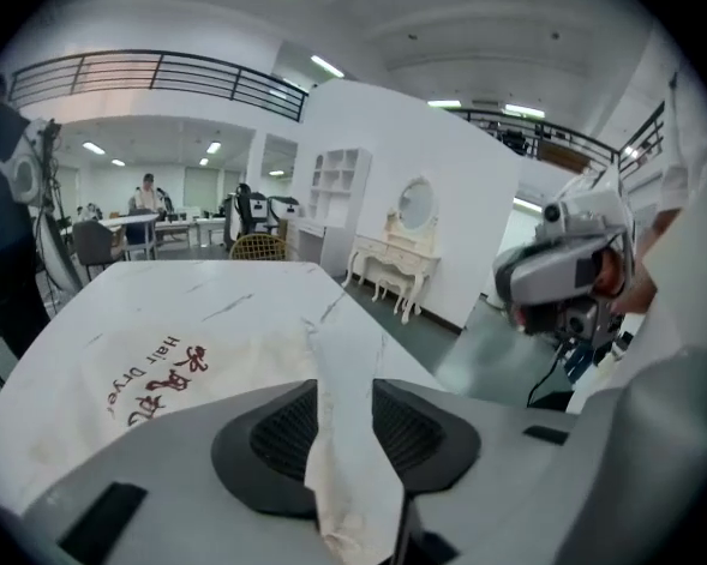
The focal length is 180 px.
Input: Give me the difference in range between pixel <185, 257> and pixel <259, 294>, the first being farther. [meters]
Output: Just about 2.00 m.
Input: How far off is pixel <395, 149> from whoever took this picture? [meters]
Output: Pixel <395, 149> sits about 2.24 m away.
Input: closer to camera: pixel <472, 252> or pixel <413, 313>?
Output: It looks like pixel <472, 252> is nearer.
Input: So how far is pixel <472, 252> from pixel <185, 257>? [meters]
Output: Around 4.24 m, point to point.
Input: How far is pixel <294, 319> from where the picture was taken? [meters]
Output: Estimated at 0.34 m.
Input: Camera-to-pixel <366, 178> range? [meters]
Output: 2.57 m, roughly.
